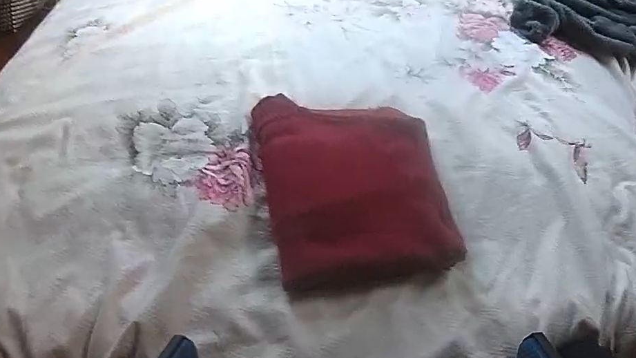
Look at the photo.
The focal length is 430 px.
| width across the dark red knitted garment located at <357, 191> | 24 centimetres |
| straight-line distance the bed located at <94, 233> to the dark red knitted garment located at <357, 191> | 35 centimetres |
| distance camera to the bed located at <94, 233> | 48 centimetres |
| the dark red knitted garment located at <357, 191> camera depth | 54 centimetres |
